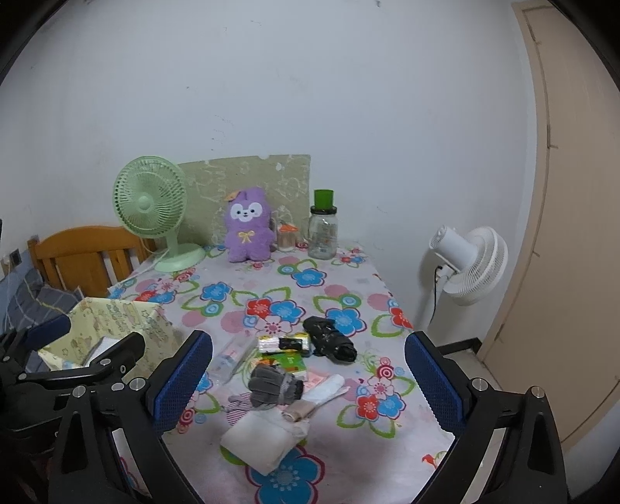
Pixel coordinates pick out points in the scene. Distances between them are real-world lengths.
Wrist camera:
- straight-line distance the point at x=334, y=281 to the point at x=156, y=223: 46.4 cm.
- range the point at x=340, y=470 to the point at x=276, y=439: 8.0 cm.
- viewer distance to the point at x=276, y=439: 20.7 cm.
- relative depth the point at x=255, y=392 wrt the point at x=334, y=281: -31.4 cm.
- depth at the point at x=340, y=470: 18.8 cm.
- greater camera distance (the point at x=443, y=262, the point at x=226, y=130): The point at x=443, y=262.
